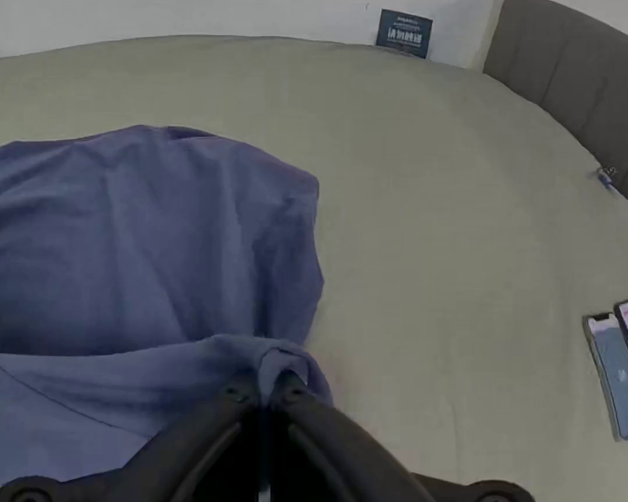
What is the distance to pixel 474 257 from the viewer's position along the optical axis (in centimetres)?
31.5

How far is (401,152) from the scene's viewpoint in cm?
42.3

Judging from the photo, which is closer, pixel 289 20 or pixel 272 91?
pixel 272 91

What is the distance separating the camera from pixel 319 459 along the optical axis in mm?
65

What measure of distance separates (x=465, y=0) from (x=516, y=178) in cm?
80.5

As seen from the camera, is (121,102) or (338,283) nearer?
(338,283)

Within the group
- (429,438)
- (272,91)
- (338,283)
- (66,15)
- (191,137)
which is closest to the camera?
(429,438)

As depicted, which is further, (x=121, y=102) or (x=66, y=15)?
(x=66, y=15)

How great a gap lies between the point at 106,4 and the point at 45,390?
1.087 m

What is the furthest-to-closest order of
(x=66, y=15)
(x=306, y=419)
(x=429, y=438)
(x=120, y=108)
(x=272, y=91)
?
(x=66, y=15) → (x=272, y=91) → (x=120, y=108) → (x=429, y=438) → (x=306, y=419)

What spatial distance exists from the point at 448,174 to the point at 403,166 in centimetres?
6.4

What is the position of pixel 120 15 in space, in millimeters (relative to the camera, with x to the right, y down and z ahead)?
(-567, -713, 705)

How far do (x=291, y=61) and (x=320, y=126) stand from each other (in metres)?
0.316

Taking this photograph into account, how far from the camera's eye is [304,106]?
478 millimetres

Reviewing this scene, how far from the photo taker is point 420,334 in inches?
9.90

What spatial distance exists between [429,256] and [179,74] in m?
0.538

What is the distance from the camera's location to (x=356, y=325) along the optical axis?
0.250 metres

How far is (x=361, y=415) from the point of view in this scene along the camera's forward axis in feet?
0.674

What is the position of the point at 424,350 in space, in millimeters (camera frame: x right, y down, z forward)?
(87, 77, 243)

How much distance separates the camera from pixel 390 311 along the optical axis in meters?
0.262

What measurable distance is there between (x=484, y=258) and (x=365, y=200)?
0.459 feet

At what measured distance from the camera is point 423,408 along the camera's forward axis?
0.214m

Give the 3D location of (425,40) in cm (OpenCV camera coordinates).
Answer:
(38.6, -66.9, 89.9)
